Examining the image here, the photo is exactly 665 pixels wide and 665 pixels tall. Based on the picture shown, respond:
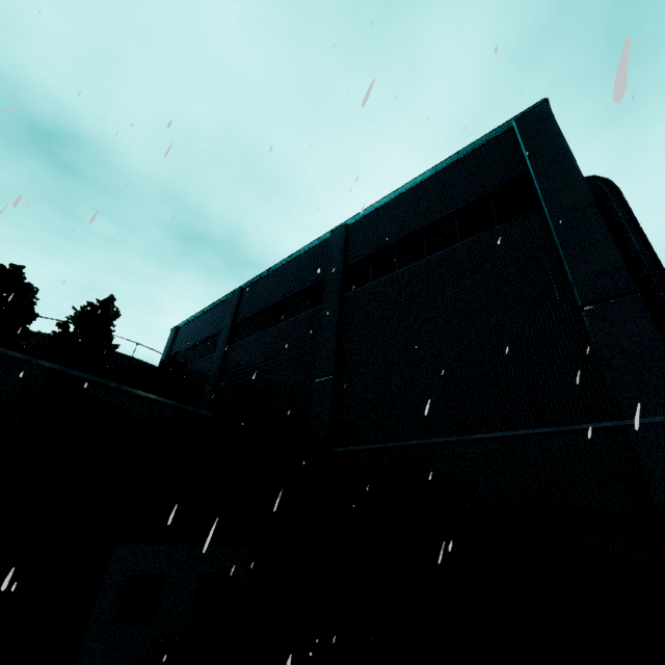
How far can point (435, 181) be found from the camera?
12492mm

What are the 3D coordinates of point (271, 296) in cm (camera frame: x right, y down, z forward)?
(-314, -185, 1720)

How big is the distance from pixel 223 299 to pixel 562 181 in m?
18.1

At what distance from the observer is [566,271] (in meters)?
7.88

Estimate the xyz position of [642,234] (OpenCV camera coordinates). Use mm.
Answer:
(10341, -3274, 11086)

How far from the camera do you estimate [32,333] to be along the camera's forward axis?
1602 cm

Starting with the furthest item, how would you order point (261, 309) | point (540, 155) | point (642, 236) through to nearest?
point (261, 309) > point (642, 236) > point (540, 155)

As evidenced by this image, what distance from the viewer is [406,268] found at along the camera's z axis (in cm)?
1151

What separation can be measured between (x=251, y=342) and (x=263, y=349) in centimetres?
132

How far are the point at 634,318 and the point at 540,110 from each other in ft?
25.1

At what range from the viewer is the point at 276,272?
18000 mm

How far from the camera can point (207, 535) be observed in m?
6.96

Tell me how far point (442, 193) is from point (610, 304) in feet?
23.0

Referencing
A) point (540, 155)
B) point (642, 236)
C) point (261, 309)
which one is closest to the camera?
point (540, 155)

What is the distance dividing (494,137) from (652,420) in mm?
10039

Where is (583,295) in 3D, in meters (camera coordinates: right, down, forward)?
(5.45, -0.80, 7.22)

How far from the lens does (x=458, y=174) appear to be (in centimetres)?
1184

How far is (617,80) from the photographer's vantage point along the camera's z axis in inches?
36.5

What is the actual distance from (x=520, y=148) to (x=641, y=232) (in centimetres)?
512

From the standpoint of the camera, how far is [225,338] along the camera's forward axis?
1817 cm

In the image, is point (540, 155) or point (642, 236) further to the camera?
point (642, 236)

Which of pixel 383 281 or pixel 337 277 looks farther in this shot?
pixel 337 277

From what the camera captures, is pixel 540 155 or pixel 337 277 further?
pixel 337 277
